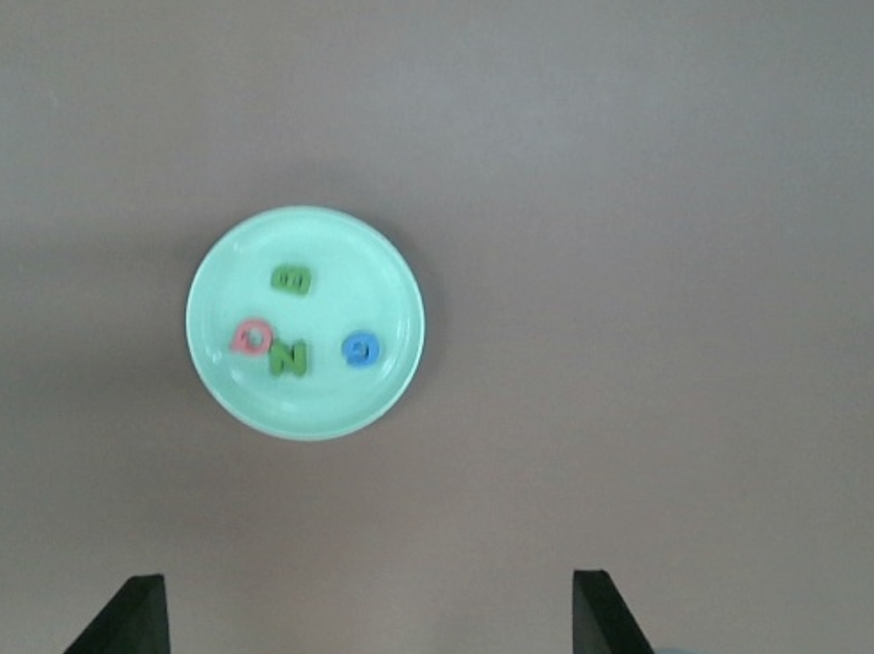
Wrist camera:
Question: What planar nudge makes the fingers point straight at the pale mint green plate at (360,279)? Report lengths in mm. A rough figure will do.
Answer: left by 32 mm and up by 57 mm

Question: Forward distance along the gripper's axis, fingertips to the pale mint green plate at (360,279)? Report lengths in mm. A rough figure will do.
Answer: 434 mm

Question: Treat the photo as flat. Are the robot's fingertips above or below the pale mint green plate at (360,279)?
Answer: below

